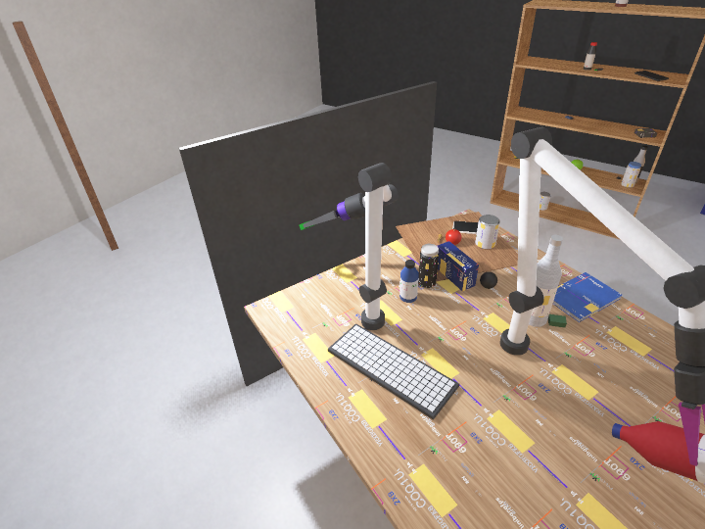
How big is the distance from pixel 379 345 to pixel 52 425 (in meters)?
1.591

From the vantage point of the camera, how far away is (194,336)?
7.749 ft

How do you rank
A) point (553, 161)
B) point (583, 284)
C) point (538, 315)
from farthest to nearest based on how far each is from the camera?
1. point (583, 284)
2. point (538, 315)
3. point (553, 161)

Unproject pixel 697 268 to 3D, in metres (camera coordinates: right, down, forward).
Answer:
(0.604, 0.007, 0.803)

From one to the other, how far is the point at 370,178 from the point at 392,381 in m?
0.543

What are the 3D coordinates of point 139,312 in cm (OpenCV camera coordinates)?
(-117.8, 26.2, 252.0)

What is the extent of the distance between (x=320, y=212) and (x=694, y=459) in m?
1.357

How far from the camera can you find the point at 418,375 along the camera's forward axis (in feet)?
4.062

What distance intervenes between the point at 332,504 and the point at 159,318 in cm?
138.1

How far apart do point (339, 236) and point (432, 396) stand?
930 mm

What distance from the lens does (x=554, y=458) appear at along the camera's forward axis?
1063 millimetres

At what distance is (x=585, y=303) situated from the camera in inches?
56.59

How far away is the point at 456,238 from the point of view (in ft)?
5.532

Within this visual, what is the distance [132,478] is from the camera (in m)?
1.784

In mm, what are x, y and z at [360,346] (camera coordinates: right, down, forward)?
(24, 237, 1330)

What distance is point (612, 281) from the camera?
2586mm

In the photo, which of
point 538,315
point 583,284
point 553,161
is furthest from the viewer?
point 583,284

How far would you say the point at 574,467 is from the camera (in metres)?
1.046

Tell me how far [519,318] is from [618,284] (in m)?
1.685

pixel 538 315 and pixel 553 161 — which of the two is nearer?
pixel 553 161

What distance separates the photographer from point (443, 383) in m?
1.216
